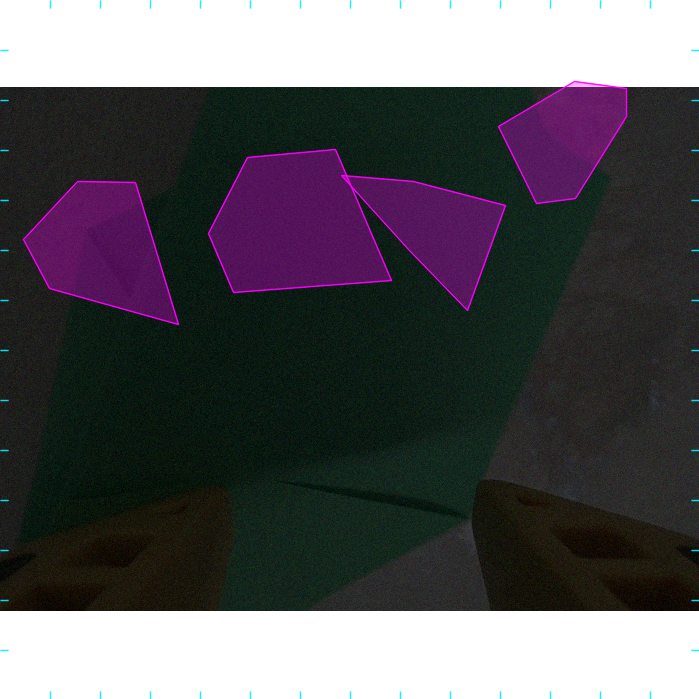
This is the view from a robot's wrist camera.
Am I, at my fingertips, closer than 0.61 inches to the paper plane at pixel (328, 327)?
No.
